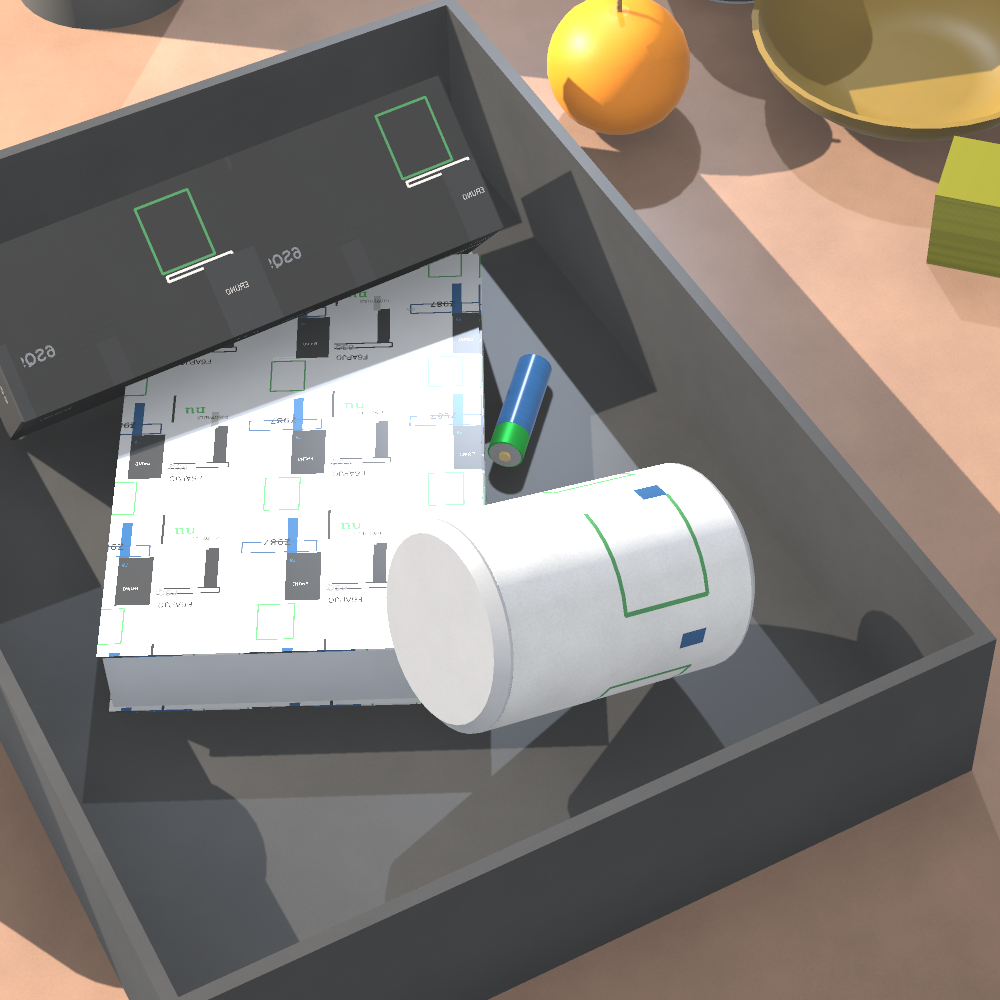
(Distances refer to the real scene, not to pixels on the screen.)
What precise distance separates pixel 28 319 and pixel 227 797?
0.200m

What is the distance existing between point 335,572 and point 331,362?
0.108m

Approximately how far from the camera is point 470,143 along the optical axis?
114.0 cm

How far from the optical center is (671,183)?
1.137 meters

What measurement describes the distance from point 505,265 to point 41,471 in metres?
0.216

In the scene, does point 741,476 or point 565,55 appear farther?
point 565,55

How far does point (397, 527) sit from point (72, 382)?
0.137 metres

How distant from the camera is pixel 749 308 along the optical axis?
1.084 m

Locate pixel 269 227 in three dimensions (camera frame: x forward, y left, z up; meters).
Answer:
(1.006, 0.089, 0.105)

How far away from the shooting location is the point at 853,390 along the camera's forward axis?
3.448 feet

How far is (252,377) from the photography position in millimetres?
1013

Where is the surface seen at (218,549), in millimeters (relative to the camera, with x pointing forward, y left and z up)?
(955, 103, -18)

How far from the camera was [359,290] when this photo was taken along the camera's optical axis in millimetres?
1033

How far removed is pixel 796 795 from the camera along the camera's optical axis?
0.876m

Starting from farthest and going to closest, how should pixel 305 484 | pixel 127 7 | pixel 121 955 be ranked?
pixel 127 7 > pixel 305 484 > pixel 121 955

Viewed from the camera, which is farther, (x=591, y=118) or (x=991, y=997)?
(x=591, y=118)

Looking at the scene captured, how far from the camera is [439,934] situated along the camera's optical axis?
82.5 cm
